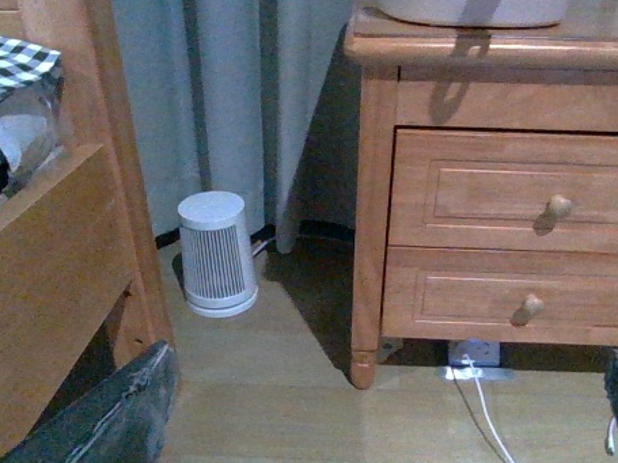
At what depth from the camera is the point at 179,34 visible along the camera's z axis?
0.920m

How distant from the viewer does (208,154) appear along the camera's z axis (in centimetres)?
100.6

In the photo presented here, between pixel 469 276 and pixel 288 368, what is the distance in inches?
12.90

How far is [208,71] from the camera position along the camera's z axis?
0.920 m

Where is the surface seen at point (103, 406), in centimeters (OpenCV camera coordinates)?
(-3.0, 2.6, 8.1)

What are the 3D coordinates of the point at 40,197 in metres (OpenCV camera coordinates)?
(-0.215, -0.027, 0.447)

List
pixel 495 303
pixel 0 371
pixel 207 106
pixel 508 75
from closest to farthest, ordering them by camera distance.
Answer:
pixel 0 371 → pixel 508 75 → pixel 495 303 → pixel 207 106

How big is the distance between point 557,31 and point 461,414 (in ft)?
1.683

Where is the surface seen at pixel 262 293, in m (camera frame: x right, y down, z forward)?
(-0.086, 0.118, 1.026)

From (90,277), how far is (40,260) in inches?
3.36

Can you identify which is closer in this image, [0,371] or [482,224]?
[0,371]

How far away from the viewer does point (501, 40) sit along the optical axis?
536 millimetres

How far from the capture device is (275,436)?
2.426 ft

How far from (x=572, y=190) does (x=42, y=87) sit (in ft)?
1.845

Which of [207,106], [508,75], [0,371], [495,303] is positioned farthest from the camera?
[207,106]

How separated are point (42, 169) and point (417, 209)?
399mm

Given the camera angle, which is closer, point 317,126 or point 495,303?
point 495,303

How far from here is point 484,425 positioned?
73.5 cm

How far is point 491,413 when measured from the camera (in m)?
0.751

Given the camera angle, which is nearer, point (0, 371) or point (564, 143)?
point (0, 371)

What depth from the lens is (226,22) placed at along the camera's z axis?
87.8 centimetres

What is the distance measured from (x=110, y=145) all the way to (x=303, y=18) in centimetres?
44.6

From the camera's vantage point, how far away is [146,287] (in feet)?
2.147
